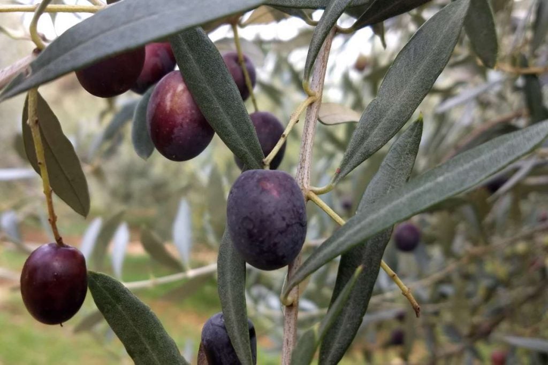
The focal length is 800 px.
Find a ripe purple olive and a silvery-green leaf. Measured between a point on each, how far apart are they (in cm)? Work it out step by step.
Ripe purple olive: pixel (267, 218), depth: about 16.8 cm
Silvery-green leaf: pixel (183, 232), depth: about 40.6 cm
Gap across the image: about 4.8 cm
Depth gap = 40.6 - 16.8 = 23.8 cm
Total distance = sqrt(gap across the image^2 + depth gap^2) = sqrt(4.8^2 + 23.8^2) = 24.3 cm
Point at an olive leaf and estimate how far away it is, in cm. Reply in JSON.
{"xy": [216, 94], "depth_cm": 18.6}
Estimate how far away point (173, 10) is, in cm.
15.3
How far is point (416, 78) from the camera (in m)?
0.191
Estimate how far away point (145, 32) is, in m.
0.150
